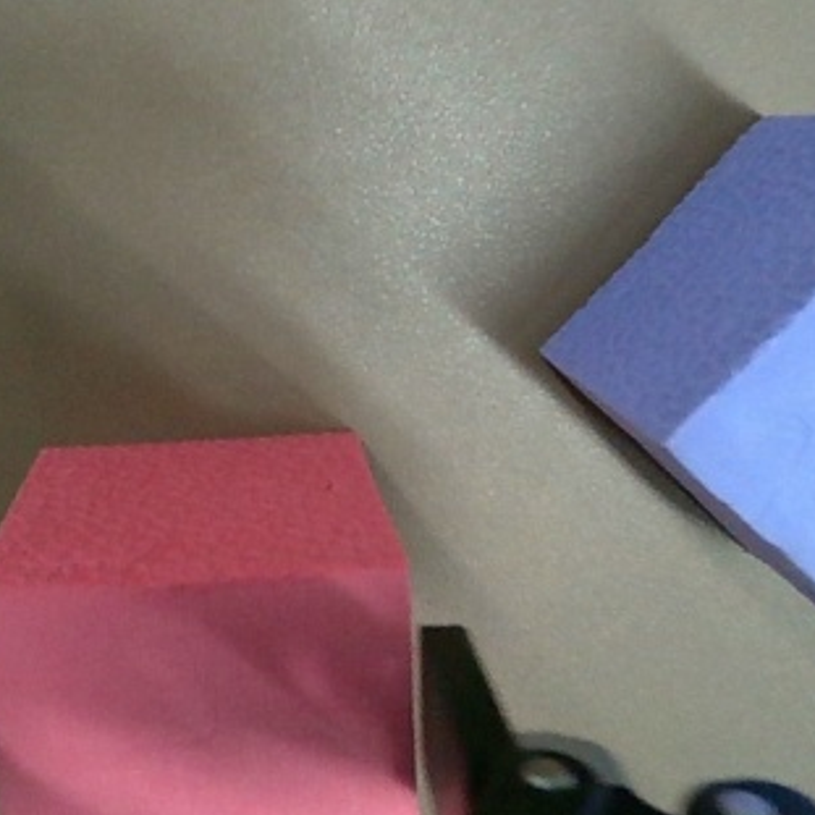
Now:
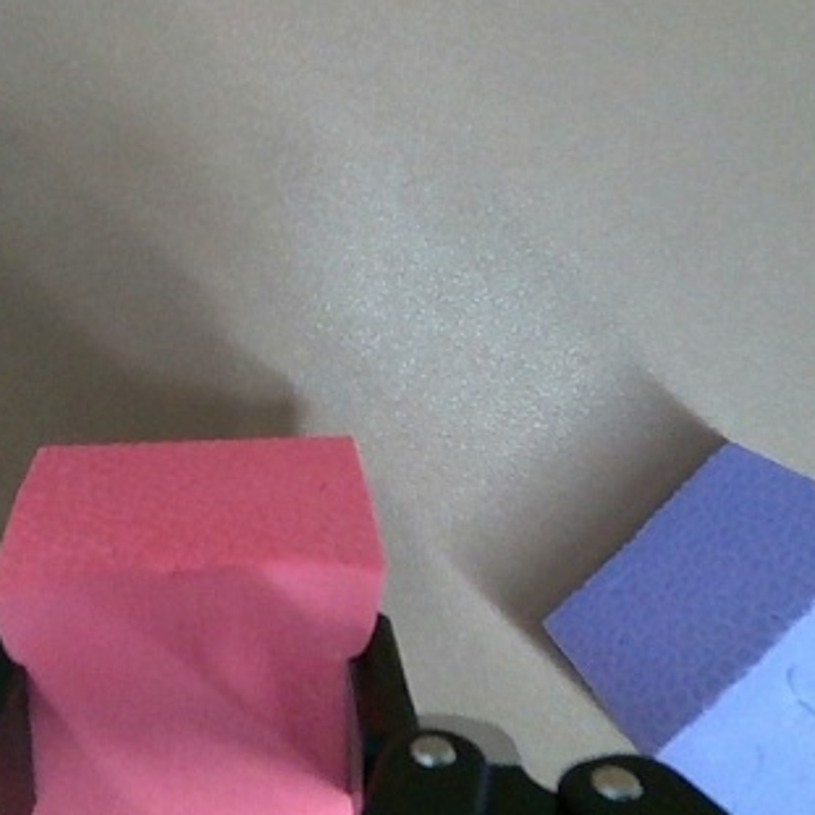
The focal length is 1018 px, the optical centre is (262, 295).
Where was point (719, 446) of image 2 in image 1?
[750, 123]
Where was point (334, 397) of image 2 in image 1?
[273, 78]
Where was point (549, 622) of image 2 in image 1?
[546, 347]
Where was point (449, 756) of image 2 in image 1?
on the gripper
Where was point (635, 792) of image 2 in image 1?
on the gripper
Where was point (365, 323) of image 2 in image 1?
out of view
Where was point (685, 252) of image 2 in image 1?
out of view
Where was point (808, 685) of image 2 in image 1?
out of view
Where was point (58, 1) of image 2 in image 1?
out of view
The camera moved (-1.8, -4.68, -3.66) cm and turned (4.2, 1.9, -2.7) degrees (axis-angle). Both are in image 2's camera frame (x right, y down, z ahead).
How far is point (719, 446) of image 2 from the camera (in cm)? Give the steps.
Match in image 1: (750, 123)
Lens distortion: small
Corrected for the turn = (750, 123) rotated by (-4.2, -1.9, 2.7) degrees = (711, 223)
Shift in y = 223 − 446 = -223 px
Pixels from centre = 223 − 295 = -72 px
Depth = (focal length × move down − pixels from centre × move ahead) / shift = (1018 × (-4.68) − (-72) × (-3.66)) / (-223) = (-4764.24 − 263.52) / (-223) = -5027.76 / (-223) = 22.5 cm
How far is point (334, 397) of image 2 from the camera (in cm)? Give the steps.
Match in image 1: (273, 78)
Lens distortion: small
Corrected for the turn = (273, 78) rotated by (-4.2, -1.9, 2.7) degrees = (248, 155)
Shift in y = 155 − 397 = -242 px
Pixels from centre = 155 − 295 = -140 px
Depth = (focal length × move down − pixels from centre × move ahead) / shift = (1018 × (-4.68) − (-140) × (-3.66)) / (-242) = (-4764.24 − 512.4) / (-242) = -5276.64 / (-242) = 21.8 cm
